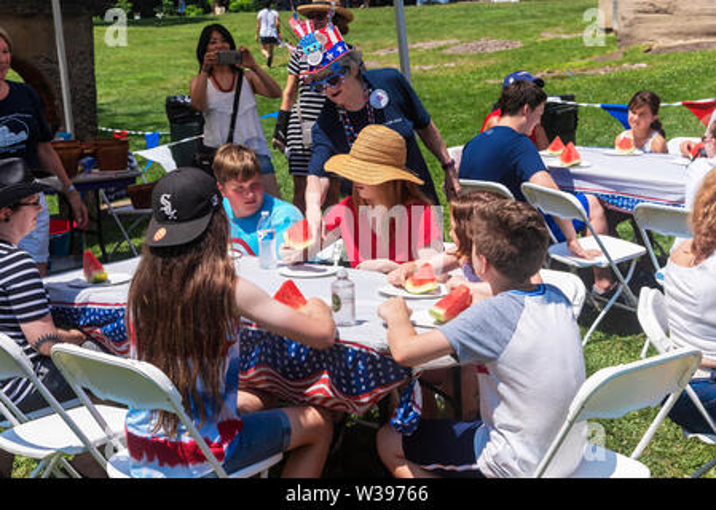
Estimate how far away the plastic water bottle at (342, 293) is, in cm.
312.3
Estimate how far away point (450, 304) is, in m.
3.04
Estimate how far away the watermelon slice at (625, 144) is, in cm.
649.6
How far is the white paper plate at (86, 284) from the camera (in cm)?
389.3
